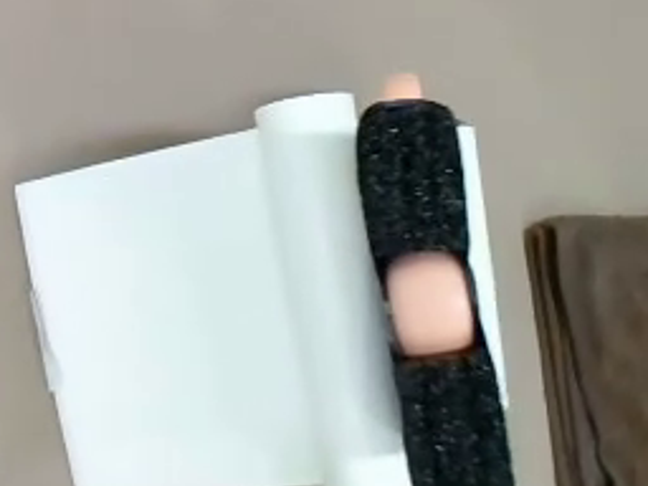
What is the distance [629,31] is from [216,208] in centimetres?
30.7

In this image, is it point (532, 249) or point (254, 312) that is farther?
point (532, 249)

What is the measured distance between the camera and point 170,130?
1.012 ft

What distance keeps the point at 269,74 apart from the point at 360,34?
48mm

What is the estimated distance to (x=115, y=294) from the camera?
265mm

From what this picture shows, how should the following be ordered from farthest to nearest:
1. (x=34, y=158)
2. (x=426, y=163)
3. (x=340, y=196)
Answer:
(x=34, y=158) → (x=340, y=196) → (x=426, y=163)

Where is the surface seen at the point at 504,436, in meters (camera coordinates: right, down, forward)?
(0.035, 0.037, 0.170)

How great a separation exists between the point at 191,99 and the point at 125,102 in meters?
0.025

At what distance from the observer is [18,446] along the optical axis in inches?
10.51

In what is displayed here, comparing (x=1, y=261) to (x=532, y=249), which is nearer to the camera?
(x=1, y=261)

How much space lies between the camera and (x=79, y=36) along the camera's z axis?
0.293 m

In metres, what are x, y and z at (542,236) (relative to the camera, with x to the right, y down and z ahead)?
(0.098, -0.004, 0.401)

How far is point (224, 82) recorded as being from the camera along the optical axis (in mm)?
322

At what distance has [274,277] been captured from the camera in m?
0.245

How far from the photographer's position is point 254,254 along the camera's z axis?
247 mm

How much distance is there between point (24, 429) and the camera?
26.8 cm

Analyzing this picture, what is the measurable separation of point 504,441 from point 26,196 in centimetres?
17.3
